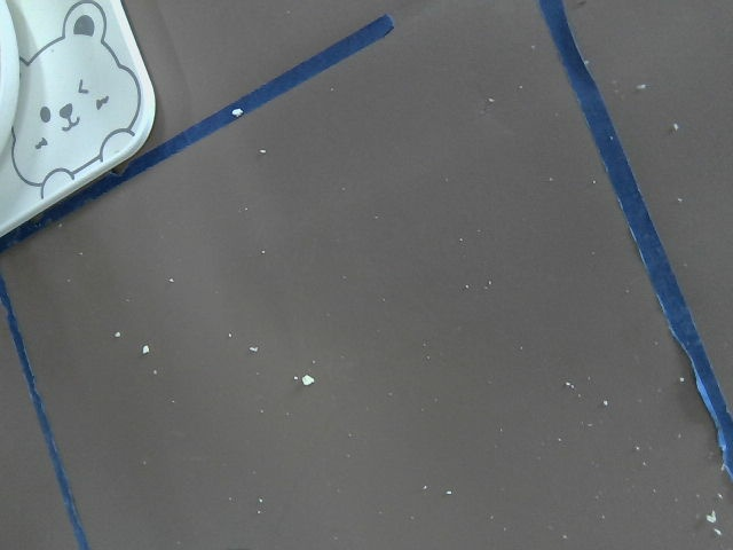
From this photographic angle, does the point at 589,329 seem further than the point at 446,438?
No

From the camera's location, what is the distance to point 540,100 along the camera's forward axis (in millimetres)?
254

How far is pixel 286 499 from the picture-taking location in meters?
0.311

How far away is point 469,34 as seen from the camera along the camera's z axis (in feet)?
0.865

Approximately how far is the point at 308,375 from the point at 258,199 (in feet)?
0.345

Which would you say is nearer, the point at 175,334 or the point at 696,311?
the point at 696,311

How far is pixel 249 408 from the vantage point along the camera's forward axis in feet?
1.039

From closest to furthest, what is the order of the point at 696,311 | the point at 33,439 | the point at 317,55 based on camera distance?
the point at 696,311 → the point at 317,55 → the point at 33,439

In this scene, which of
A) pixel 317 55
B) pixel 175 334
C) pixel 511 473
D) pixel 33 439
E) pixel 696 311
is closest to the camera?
pixel 696 311

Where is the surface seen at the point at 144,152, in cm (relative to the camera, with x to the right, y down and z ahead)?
(-13.9, -7.5, 33.1)

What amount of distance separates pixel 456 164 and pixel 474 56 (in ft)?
0.175

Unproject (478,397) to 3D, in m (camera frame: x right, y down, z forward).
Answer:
(0.057, 0.064, 0.272)

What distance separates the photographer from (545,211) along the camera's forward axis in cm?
25.6

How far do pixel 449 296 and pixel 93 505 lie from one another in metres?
0.285

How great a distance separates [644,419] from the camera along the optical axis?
24.7 centimetres

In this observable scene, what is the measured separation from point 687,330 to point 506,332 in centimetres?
8.0

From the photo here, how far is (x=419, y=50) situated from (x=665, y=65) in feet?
0.376

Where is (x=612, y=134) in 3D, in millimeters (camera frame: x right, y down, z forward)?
(113, -64, 245)

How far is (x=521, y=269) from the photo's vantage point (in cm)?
26.1

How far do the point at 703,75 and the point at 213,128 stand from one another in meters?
0.253

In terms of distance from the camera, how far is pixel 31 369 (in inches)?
14.66

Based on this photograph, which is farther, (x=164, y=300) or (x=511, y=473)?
(x=164, y=300)

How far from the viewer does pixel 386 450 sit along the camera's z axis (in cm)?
28.9
